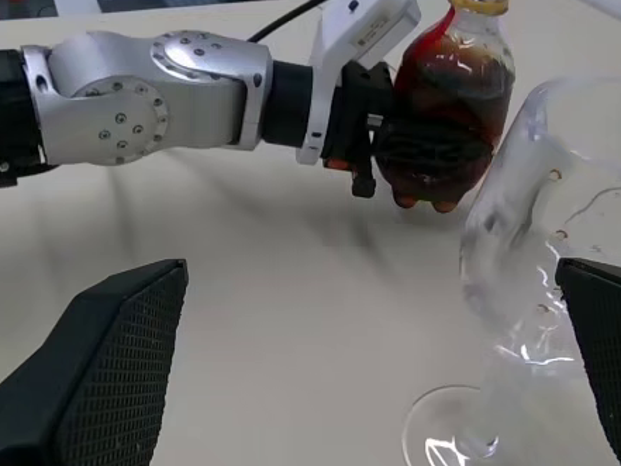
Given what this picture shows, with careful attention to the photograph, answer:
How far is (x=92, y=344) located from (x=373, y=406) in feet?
0.76

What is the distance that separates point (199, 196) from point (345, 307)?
137 millimetres

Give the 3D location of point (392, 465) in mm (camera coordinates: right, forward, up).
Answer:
(38, 258, -108)

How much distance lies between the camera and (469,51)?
30.4cm

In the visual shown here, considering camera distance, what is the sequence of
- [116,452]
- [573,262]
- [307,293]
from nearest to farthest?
[116,452], [573,262], [307,293]

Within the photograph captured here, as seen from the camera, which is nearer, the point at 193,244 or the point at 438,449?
the point at 438,449

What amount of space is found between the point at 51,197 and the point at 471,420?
298mm

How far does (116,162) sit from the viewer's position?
304mm

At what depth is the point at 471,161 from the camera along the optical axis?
340 mm

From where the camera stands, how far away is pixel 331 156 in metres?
0.34

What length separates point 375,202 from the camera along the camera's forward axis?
0.40 m

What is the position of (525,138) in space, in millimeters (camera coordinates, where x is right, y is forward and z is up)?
(60, 151, 26)

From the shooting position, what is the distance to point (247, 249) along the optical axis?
356 millimetres

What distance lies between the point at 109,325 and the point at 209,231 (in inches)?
11.72

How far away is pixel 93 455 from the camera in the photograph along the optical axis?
64 mm

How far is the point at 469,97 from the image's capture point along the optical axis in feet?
1.03

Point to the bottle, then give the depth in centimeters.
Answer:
(448, 97), 31.6 centimeters

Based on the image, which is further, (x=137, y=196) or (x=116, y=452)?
(x=137, y=196)
